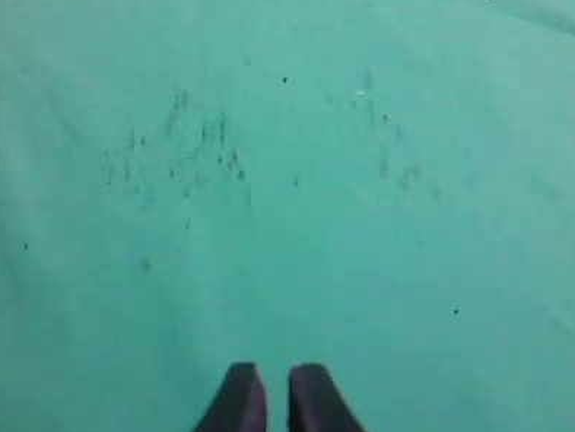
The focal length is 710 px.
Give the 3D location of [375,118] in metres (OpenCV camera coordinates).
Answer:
(0.036, -0.040, 0.294)

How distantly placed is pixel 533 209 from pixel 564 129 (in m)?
0.04

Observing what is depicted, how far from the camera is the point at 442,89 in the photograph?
29.7 centimetres

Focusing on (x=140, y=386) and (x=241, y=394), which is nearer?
(x=241, y=394)

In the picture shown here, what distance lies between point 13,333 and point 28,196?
0.05 m

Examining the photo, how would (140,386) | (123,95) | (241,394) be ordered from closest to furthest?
(241,394) < (140,386) < (123,95)

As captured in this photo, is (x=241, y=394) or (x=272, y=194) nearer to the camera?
(x=241, y=394)

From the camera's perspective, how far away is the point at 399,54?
301 mm

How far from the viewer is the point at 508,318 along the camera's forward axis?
277mm

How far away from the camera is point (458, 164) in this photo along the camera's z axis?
291mm

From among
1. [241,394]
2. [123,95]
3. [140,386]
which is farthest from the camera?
[123,95]

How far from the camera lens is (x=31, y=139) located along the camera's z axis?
11.43 inches

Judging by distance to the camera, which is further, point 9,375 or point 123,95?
point 123,95

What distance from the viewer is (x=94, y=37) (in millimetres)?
300

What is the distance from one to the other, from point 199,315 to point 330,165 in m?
0.08

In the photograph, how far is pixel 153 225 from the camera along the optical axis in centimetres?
28.3

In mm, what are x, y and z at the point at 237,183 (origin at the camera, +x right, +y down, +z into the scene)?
(-20, -13, 288)

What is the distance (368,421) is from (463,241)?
0.08m

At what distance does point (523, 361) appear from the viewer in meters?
0.27

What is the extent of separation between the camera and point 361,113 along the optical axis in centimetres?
29.5

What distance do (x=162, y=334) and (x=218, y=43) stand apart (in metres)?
0.12

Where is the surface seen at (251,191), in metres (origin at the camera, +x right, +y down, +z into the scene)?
(-0.014, -0.010, 0.287)

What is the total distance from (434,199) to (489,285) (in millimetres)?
40
